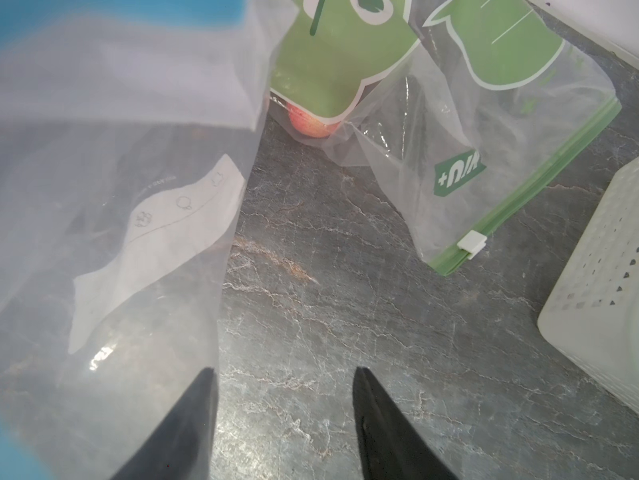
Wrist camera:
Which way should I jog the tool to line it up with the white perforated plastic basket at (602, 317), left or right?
Right
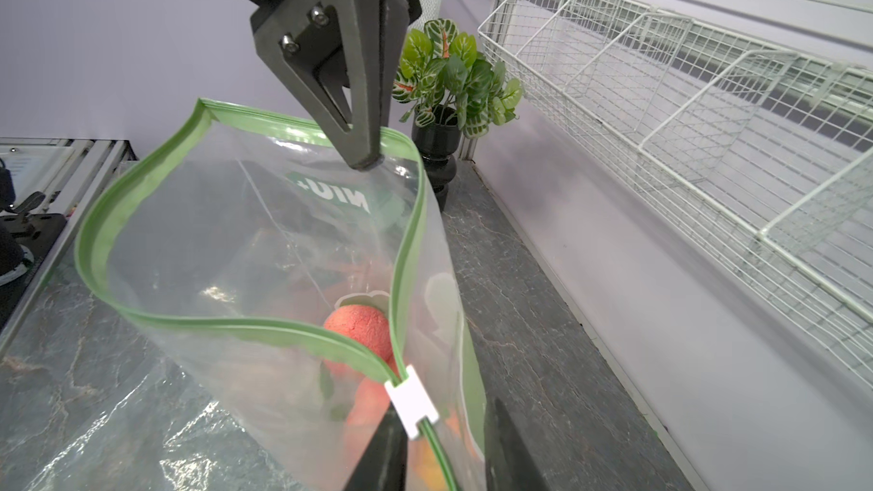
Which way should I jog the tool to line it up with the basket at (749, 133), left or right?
Right
